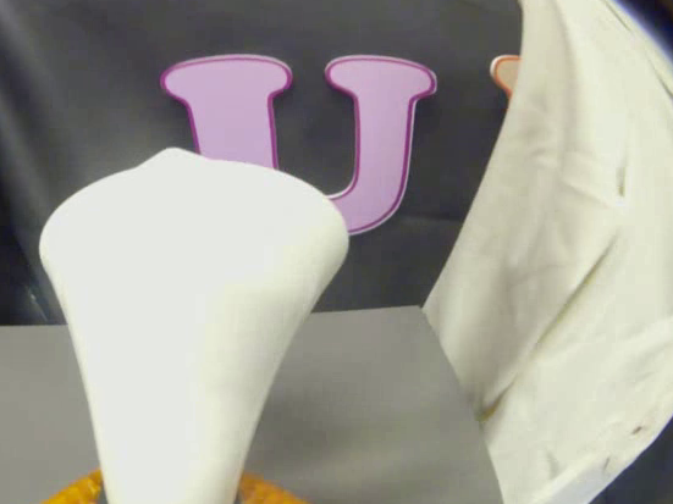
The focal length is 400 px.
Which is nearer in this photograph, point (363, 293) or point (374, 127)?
point (374, 127)

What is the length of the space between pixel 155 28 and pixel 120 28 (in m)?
0.04

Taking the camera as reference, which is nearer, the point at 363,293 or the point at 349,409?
the point at 349,409

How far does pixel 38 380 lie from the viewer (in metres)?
0.23

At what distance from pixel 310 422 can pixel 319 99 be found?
1.362ft

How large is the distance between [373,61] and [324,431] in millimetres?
462

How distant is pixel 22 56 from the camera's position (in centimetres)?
33.5

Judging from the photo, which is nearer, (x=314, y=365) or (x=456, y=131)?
(x=314, y=365)

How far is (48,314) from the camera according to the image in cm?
48.3

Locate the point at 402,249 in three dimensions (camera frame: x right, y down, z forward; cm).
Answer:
(10.6, -0.7, 63.0)

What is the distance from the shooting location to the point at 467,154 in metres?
0.55

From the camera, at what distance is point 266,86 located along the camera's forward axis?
454 millimetres

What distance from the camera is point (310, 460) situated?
0.744 feet

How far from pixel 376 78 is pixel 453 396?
1.345ft

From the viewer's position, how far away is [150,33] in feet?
1.27

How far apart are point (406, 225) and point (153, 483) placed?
0.56 metres

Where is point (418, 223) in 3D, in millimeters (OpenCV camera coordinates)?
(128, -51, 609)

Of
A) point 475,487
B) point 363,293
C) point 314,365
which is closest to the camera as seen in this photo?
point 475,487

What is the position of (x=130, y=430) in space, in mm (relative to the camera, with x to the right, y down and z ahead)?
(-54, 57, 89)

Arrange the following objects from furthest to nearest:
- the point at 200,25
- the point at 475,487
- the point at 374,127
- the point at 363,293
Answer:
the point at 363,293, the point at 374,127, the point at 200,25, the point at 475,487

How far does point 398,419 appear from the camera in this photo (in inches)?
10.75

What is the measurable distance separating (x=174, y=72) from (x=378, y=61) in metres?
0.25

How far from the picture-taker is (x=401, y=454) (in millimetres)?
247
